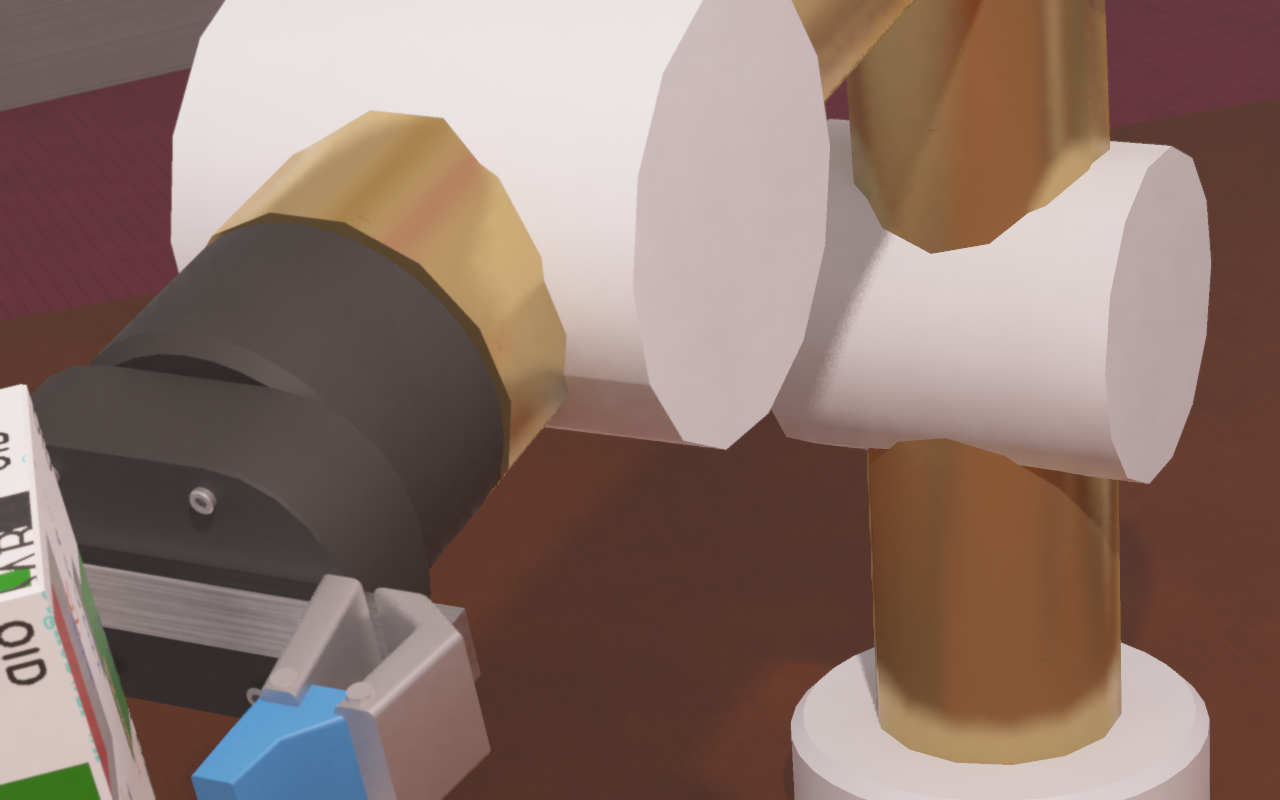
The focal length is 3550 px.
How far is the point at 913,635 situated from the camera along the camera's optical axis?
104.9 centimetres

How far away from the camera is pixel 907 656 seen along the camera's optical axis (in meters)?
1.053

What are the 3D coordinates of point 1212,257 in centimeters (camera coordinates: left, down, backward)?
(-25.2, -6.3, -156.1)

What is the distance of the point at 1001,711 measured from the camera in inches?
41.17

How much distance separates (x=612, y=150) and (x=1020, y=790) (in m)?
0.406

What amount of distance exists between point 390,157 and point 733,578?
0.600 metres

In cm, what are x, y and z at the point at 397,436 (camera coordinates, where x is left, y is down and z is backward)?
(4.4, 0.7, -64.9)

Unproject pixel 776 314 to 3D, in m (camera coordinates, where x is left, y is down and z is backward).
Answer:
(-0.029, -0.018, -0.747)

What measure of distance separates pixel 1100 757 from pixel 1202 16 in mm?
3414

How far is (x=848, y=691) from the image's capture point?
1104mm

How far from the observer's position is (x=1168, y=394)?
1.031 metres

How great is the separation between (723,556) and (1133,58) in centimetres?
301.5

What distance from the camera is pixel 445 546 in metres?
0.677

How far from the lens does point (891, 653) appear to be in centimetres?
106.2

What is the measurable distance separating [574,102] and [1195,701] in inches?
18.11

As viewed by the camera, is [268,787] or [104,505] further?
[104,505]

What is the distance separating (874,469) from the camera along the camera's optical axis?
41.17 inches

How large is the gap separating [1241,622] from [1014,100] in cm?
30.5

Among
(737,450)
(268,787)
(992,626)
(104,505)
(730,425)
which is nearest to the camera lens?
(268,787)

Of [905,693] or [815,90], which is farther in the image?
[905,693]

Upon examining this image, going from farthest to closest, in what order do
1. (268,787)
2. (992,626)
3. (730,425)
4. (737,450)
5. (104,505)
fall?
(737,450)
(992,626)
(730,425)
(104,505)
(268,787)

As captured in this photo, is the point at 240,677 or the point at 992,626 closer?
the point at 240,677

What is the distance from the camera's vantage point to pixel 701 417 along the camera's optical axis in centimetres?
71.8
